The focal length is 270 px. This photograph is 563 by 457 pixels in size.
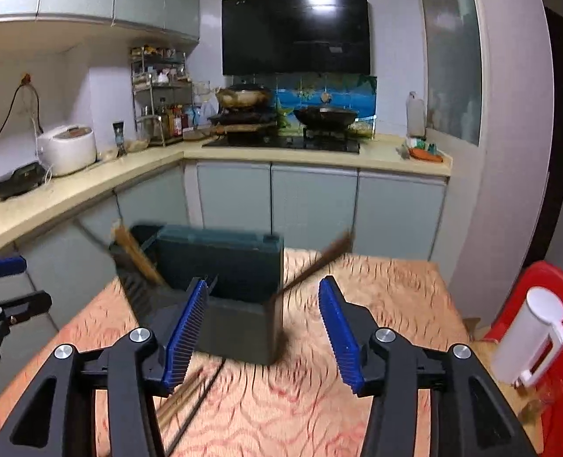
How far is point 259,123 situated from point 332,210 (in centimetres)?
52.4

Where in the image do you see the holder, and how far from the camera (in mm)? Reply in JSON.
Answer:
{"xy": [236, 328], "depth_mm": 292}

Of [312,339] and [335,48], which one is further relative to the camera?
[335,48]

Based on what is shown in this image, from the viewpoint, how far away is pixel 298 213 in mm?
1178

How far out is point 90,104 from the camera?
0.96 metres

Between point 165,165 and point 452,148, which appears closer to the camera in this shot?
point 452,148

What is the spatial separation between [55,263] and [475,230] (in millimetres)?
1326

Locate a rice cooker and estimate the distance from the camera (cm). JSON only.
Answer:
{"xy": [68, 149], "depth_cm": 82.2}

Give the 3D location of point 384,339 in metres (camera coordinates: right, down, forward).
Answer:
(0.033, 0.036, 0.077)

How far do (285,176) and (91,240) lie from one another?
2.607 ft

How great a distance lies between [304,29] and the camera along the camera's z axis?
3.809ft

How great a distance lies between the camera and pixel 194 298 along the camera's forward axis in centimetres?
10.4

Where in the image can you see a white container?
(527, 336)

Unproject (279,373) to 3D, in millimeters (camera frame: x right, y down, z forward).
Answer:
(0, 188, 316)

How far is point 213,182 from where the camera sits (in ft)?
4.00

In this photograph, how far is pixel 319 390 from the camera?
0.953 feet

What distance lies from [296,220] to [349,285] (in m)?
0.73

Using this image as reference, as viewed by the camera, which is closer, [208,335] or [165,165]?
[208,335]

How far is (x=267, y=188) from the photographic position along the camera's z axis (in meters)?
1.16

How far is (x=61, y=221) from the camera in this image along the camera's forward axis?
613 millimetres
